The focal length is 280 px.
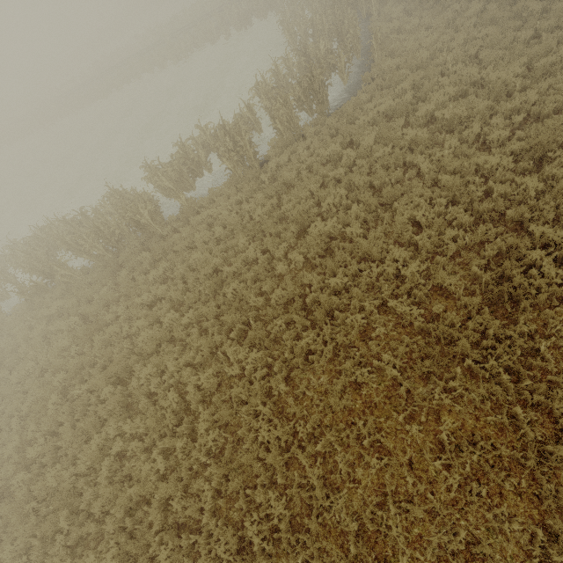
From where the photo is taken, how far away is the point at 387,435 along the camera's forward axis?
5.88 m

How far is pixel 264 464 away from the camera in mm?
6512

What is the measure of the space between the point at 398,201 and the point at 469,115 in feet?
13.0

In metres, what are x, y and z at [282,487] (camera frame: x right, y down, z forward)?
(0.03, 4.50, 6.14)

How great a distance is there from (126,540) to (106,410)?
3412 mm

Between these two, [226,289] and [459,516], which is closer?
[459,516]

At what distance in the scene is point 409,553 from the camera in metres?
4.73

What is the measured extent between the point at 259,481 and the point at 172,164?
12769mm

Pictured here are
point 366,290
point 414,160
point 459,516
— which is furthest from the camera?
point 414,160

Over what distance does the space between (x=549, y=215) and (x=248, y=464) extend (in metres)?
8.80

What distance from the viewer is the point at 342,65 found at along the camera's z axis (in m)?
12.8

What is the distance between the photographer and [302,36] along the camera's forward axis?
55.6 feet

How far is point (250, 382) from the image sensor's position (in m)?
7.66

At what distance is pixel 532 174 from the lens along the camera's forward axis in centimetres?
723

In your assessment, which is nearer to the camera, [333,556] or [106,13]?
[333,556]

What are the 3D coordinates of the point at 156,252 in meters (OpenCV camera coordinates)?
(-5.31, -1.25, 11.92)

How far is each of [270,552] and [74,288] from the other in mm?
11930

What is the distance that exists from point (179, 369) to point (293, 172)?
806 cm

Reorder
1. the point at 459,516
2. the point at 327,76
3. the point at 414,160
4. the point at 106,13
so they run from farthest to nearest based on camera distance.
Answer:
the point at 106,13 > the point at 327,76 > the point at 414,160 > the point at 459,516

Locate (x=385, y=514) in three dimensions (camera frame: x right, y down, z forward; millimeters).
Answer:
(1959, 4372, 5289)

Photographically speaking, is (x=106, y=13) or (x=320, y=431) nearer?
(x=320, y=431)

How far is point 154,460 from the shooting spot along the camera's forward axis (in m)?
7.50

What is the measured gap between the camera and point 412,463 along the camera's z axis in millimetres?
5512
